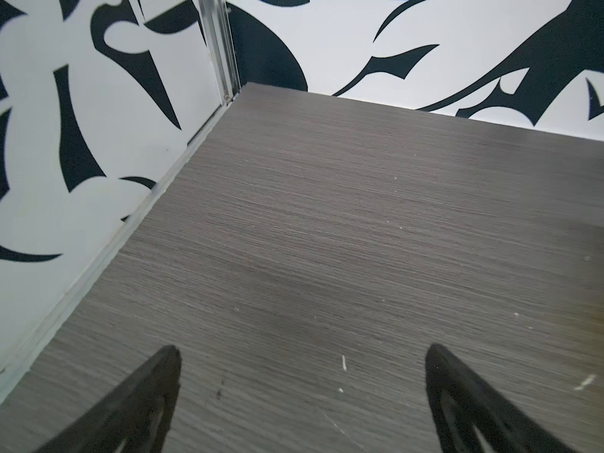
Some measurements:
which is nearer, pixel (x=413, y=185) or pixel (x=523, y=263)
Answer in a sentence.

Pretty sure it's pixel (x=523, y=263).

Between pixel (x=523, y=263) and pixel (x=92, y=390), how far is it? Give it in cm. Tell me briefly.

Close to 40.0 centimeters.

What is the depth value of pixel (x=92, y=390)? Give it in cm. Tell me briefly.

Roughly 19.0 centimeters from the viewpoint.

